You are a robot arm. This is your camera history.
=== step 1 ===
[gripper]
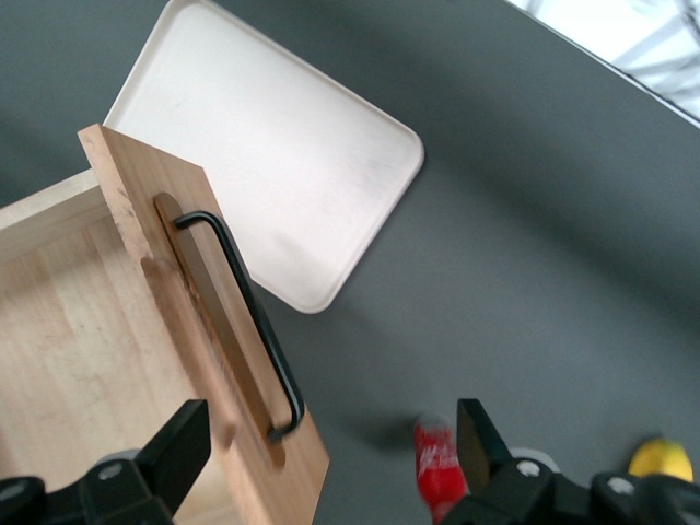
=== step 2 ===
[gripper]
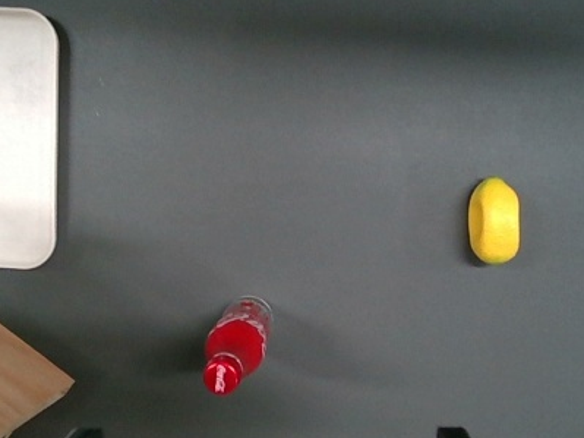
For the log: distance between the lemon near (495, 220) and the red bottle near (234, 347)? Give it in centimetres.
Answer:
about 27.8 cm
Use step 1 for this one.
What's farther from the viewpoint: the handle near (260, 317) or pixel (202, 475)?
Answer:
pixel (202, 475)
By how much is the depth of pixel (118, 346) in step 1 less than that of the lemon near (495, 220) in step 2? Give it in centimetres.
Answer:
22.7 cm
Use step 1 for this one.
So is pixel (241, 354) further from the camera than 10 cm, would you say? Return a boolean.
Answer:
true
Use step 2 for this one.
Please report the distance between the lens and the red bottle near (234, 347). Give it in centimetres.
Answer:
about 45.7 cm
